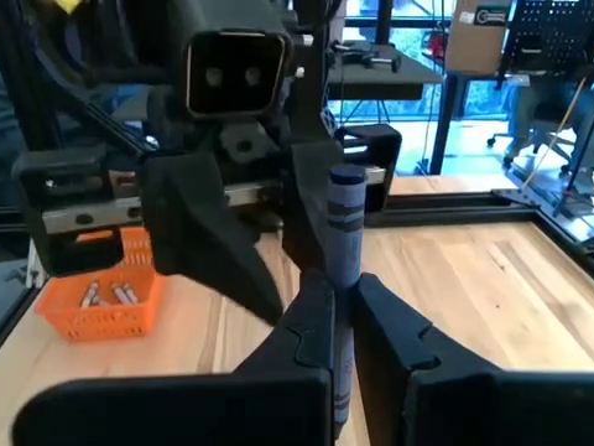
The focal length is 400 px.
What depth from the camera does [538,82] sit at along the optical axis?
7.265 ft

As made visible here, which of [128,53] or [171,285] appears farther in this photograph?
[171,285]

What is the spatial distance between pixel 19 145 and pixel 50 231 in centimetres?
113.7

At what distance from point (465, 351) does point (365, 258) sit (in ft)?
1.68

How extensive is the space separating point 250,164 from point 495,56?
226.5cm

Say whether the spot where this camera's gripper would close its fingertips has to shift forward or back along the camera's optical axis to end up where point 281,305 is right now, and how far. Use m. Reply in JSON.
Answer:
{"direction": "forward", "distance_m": 0.029}

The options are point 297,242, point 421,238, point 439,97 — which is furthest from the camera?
point 439,97

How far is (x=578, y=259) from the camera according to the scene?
55.0cm

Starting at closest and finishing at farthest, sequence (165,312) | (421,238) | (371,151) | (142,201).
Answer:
1. (142,201)
2. (371,151)
3. (165,312)
4. (421,238)

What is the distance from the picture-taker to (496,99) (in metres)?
3.42

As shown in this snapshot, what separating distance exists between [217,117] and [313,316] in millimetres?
137

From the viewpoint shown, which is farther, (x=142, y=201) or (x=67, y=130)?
(x=67, y=130)

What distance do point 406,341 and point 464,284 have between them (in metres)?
0.50

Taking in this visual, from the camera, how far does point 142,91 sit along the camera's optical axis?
108.7cm

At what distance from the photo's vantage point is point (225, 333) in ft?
1.48

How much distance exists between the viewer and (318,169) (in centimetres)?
18.5

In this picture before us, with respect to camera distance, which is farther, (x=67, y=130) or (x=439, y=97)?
(x=439, y=97)

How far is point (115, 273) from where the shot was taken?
53.2cm

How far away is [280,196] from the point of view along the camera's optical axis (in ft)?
0.68

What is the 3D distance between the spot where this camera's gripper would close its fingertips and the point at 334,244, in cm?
2.1

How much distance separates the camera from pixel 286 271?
0.55 meters

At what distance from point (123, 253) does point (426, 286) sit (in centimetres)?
41.1

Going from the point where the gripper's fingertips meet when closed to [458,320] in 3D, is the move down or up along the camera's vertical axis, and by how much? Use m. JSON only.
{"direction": "down", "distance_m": 0.096}

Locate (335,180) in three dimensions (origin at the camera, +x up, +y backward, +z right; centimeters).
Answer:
(1.0, -9.0, 0.9)

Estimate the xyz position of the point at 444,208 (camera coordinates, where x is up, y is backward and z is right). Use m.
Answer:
(0.024, -0.666, 0.250)

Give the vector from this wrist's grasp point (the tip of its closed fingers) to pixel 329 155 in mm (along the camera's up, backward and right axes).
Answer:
(51, -82, 1)

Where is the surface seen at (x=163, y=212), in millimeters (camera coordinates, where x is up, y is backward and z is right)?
(4, -168, -55)
